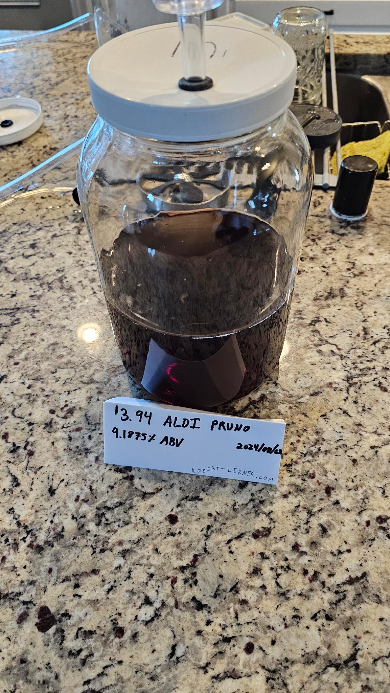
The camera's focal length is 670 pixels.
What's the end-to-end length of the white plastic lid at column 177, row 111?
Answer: close to 109 millimetres
